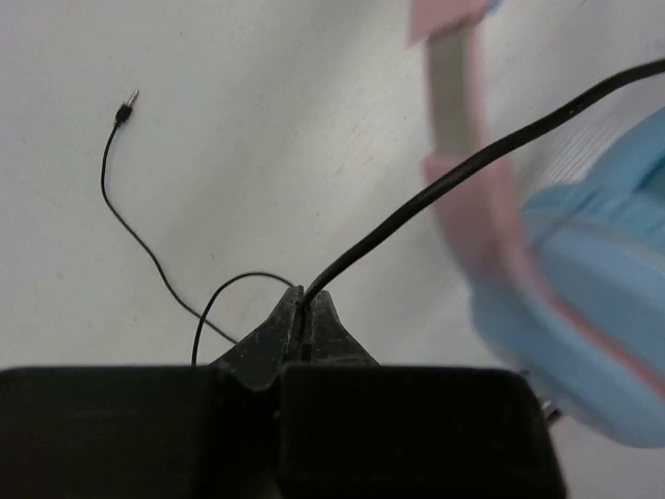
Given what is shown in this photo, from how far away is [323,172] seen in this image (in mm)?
309

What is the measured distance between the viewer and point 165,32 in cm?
31.5

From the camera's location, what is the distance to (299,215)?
31.7 cm

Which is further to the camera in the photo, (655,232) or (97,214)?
(97,214)

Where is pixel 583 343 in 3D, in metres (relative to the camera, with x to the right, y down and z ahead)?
(0.070, 0.024, 0.109)

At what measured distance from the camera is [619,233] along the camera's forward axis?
0.331 feet

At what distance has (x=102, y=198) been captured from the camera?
1.123 ft

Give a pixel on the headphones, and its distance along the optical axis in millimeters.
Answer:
(592, 312), 108 millimeters

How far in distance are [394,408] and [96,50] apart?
0.391 metres

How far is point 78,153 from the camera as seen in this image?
0.340 m

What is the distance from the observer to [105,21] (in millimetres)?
321

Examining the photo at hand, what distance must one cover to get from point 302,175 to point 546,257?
0.222 metres

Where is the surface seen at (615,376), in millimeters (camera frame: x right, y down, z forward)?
(77, 33, 107)

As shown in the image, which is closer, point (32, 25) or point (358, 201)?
point (358, 201)

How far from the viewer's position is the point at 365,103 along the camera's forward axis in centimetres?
29.8

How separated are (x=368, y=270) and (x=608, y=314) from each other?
213 mm

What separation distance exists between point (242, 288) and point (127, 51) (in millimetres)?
210
